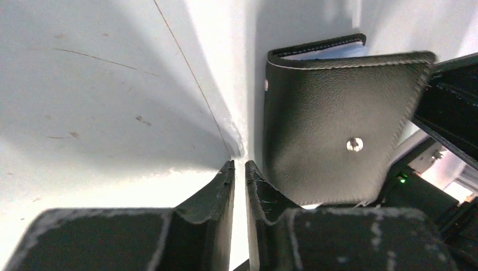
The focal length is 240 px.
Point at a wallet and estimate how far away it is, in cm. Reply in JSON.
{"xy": [341, 101], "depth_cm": 12.2}
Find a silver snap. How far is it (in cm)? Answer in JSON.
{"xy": [354, 143], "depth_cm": 13.8}
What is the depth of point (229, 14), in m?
0.103
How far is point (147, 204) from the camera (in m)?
0.135
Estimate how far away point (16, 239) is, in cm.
10.7
